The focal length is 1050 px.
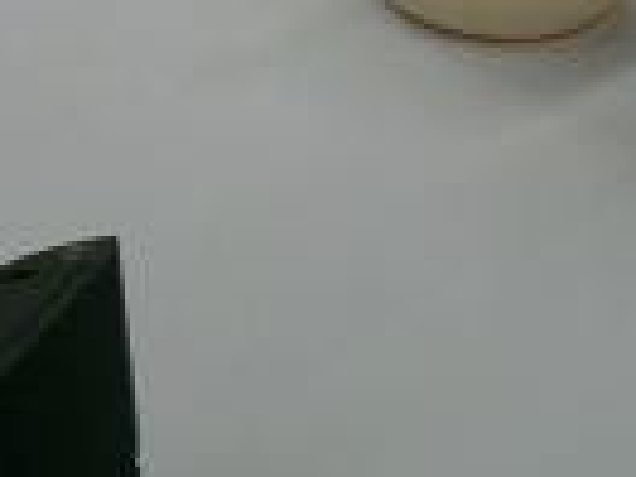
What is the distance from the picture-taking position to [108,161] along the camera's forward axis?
13.57 inches

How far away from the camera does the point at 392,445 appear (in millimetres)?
242

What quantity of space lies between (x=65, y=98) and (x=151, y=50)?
0.140 ft

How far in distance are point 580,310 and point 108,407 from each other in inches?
7.67

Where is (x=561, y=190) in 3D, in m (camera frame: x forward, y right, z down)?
(0.314, 0.075, -0.015)

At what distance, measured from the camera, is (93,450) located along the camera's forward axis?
9.5 centimetres

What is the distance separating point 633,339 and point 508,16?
13.4cm

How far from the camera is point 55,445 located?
88 millimetres

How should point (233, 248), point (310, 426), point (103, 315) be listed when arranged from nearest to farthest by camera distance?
point (103, 315) < point (310, 426) < point (233, 248)

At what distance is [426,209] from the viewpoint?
1.020ft

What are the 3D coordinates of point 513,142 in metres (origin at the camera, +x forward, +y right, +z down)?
(0.337, 0.064, -0.032)

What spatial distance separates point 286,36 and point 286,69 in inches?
1.02

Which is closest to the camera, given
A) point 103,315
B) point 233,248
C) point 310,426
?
point 103,315

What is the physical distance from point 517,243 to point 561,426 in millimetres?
69

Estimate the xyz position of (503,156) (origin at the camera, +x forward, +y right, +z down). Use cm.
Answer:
(33.0, 6.0, -2.6)

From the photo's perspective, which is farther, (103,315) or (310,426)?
(310,426)

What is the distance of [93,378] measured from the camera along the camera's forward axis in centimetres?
9.5

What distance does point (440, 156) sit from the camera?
0.33 metres

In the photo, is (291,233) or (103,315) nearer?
(103,315)

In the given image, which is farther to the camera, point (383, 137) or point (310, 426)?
point (383, 137)

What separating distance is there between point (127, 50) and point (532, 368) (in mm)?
220

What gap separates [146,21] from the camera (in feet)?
1.38

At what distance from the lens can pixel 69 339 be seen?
0.298 feet
